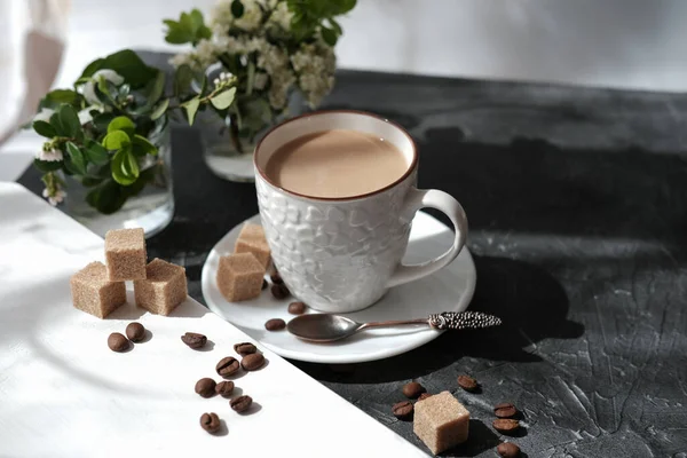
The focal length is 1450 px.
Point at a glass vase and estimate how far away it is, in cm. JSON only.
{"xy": [135, 205], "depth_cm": 85.4}
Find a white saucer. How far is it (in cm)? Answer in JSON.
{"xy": [387, 308], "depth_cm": 78.7}
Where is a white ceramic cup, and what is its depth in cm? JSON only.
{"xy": [348, 226], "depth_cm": 74.1}
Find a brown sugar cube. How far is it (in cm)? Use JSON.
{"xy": [441, 421], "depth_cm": 69.7}
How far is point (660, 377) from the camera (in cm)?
75.2
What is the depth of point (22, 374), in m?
0.710
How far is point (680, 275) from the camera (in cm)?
82.6
